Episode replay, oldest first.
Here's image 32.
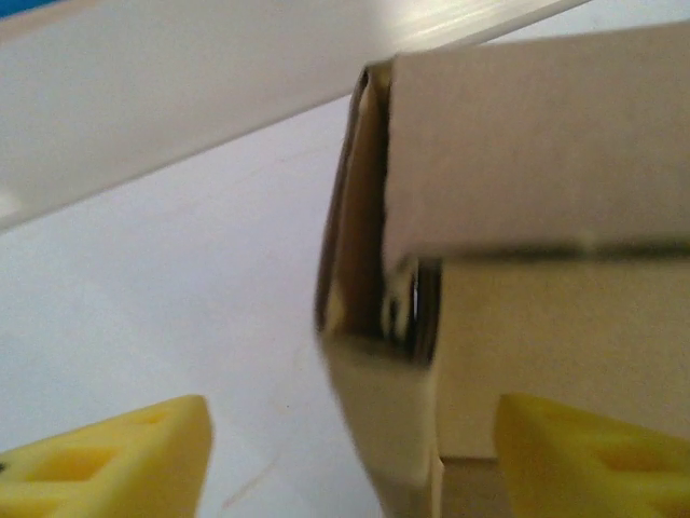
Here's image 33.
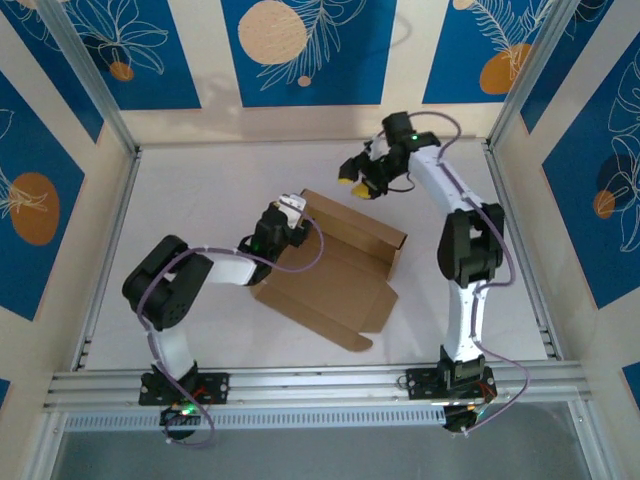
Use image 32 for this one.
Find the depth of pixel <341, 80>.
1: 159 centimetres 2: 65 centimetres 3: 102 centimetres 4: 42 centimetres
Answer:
4
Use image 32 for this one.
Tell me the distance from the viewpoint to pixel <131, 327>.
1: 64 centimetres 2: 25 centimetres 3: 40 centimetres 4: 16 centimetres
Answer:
2
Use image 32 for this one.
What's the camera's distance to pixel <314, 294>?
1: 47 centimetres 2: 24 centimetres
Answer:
2
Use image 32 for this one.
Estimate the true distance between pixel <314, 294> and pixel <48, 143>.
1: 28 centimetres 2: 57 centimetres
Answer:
1
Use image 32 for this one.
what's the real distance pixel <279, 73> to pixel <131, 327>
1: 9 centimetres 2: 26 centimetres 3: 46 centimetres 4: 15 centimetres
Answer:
2
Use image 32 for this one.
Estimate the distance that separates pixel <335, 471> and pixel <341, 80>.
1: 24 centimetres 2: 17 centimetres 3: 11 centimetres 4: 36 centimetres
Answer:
4
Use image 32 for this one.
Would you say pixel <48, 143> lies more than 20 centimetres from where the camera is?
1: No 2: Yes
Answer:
2
